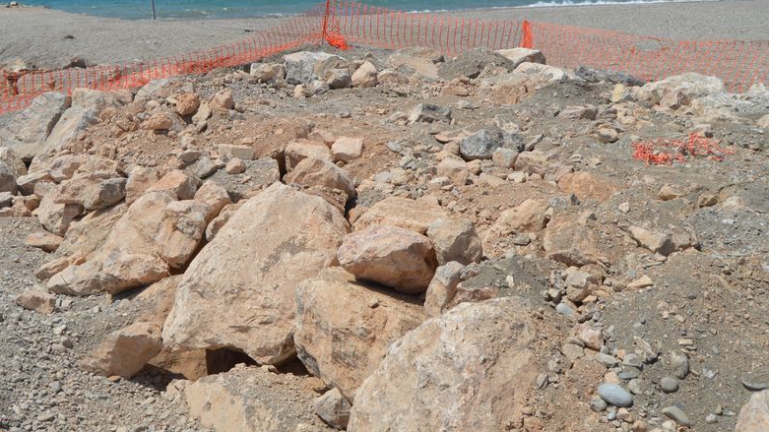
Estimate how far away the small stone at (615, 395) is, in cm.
329.1
